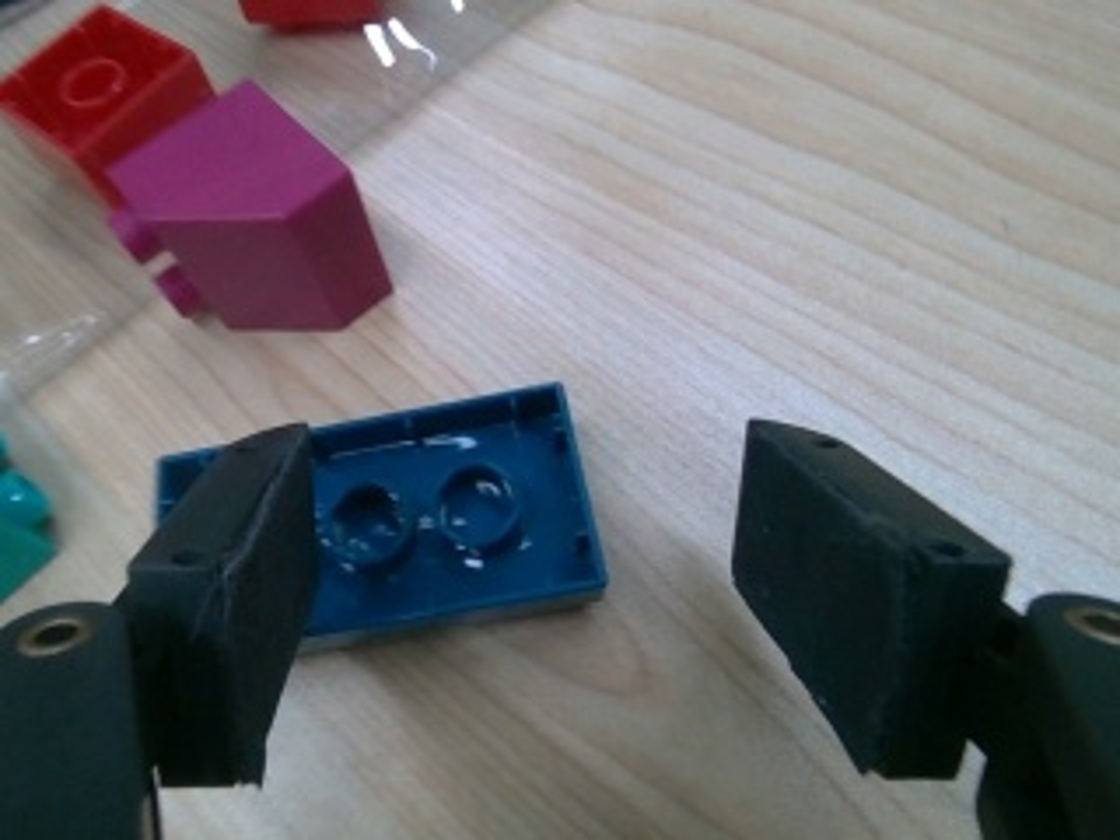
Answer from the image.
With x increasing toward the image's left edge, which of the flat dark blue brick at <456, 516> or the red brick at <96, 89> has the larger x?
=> The red brick.
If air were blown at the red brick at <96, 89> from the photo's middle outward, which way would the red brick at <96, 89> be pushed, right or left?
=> Left.
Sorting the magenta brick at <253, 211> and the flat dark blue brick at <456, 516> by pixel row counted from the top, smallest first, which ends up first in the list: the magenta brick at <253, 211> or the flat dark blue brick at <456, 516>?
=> The magenta brick.
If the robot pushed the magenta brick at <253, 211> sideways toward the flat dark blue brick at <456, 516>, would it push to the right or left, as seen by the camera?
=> Right.
